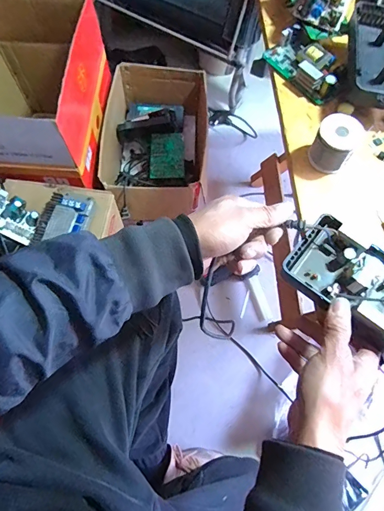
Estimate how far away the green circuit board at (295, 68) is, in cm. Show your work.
Opposite edges: (281, 34), (338, 87)
True size ~ 11.2 cm
Apparent size = sqrt((338 - 281)**2 + (87 - 34)**2) = 78 px
Focal length ~ 370 px
Depth = focal length * true size / apparent size = 370 * 11.2 / 78 = 53.1 cm
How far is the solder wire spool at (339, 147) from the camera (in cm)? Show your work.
Opposite edges: (349, 114), (322, 173)
True size ~ 8.2 cm
Apparent size = sqrt((349 - 322)**2 + (173 - 114)**2) = 65 px
Depth = focal length * true size / apparent size = 370 * 8.2 / 65 = 46.7 cm
